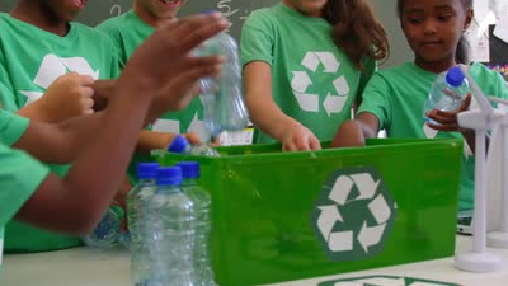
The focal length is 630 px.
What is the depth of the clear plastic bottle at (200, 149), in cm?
122.7
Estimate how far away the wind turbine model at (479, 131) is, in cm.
116.4
